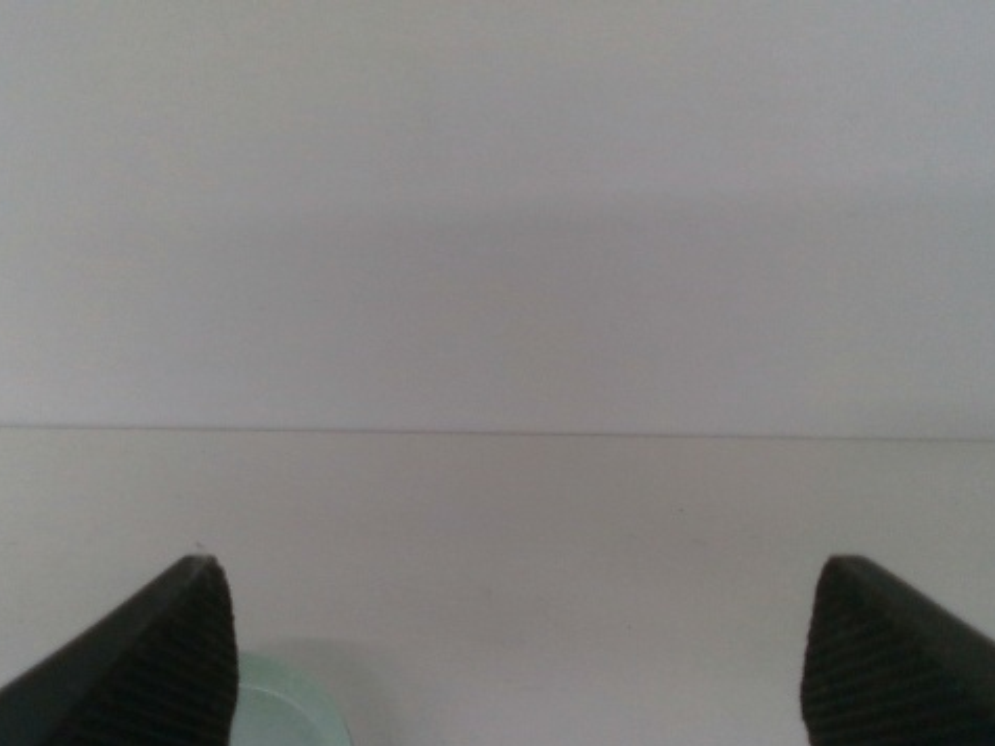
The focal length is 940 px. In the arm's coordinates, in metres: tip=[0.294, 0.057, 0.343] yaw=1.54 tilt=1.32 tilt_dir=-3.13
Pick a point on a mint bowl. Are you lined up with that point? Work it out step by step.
Mint bowl: pixel (292, 709)
Going straight down, the gripper lands: below the picture
Gap right in the picture ≈ -0.150 m
Gap up in the picture ≈ 0.231 m
Picture right, in the arm's axes = (cos(yaw), sin(yaw)) = (cos(1.54), sin(1.54)) = (0.031, 1.000)
Picture up, in the arm's axes = (-sin(yaw), cos(yaw)) = (-1.000, 0.031)
Move = gap right × picture right + gap up × picture up = -0.150 × (0.031, 1.000) + 0.231 × (-1.000, 0.031) = (-0.236, -0.143) m
Goal = tip + move = (0.294, 0.057) + (-0.236, -0.143) = (0.058, -0.086) m
Length of the move = √((-0.236)² + (-0.143)²) = 0.276 m
Lined up (within 0.02 m)? 0.276 ≥ 0.02, so no
